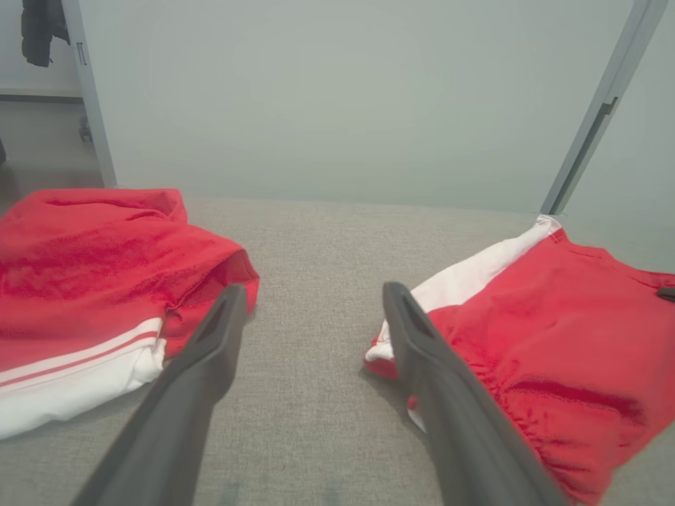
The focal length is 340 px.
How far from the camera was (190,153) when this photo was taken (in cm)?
66.6

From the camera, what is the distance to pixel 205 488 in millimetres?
150

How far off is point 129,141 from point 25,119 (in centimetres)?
195.8

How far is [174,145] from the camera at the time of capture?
2.146 feet

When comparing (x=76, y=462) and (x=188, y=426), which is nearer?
(x=188, y=426)

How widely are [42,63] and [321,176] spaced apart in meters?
2.041

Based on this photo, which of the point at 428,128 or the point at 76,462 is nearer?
the point at 76,462

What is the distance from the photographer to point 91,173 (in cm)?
143.2

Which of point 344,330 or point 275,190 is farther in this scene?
point 275,190

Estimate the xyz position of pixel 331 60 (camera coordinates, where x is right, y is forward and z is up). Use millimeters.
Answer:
(-11, 610, 334)

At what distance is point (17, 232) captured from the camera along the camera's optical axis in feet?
0.702

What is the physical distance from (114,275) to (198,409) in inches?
7.00

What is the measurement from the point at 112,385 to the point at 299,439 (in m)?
0.099

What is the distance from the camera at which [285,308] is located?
25.0 cm

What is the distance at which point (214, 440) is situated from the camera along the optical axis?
16.9 centimetres

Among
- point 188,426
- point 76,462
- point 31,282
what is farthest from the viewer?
point 31,282

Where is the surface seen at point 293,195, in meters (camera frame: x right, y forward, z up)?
(-0.094, 0.736, 0.120)

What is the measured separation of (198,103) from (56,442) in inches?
23.62

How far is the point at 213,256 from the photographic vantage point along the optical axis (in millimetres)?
204

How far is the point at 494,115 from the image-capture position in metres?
0.697

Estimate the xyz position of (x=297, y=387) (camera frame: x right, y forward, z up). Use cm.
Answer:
(-2.4, 19.8, -7.9)

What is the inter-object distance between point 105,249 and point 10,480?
0.418ft

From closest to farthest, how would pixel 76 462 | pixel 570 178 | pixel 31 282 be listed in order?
pixel 76 462
pixel 31 282
pixel 570 178
